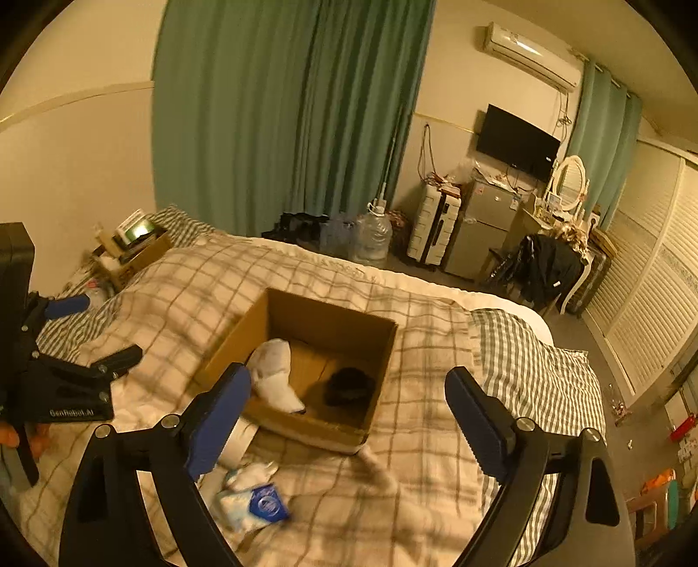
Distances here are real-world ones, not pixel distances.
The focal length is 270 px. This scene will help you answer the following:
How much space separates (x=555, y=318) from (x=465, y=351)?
2.15 meters

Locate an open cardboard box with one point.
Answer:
(371,393)

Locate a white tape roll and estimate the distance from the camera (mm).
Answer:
(238, 438), 287 mm

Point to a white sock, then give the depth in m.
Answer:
[273,371], 0.360 m

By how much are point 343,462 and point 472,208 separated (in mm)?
1894

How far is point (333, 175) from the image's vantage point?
215.2cm

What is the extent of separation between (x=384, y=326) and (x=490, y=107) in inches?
82.35

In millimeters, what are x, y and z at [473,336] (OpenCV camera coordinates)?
(237, 82, 466)

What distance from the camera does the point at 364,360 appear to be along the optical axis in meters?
0.45

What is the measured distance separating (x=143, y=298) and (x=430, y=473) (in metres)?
0.52

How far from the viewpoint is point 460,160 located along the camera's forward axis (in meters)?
1.84

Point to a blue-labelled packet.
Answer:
(262, 506)

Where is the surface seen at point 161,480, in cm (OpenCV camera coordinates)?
(-4.7, 4.8, 4.3)

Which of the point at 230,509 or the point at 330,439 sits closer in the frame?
the point at 230,509

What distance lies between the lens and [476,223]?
1811mm

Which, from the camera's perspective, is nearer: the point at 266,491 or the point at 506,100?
the point at 266,491

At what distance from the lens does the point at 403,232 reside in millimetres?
2173

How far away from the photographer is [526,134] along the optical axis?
1496 mm

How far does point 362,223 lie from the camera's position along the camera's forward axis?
1835 mm

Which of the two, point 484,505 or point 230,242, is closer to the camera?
point 484,505

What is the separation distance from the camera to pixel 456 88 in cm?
150.6
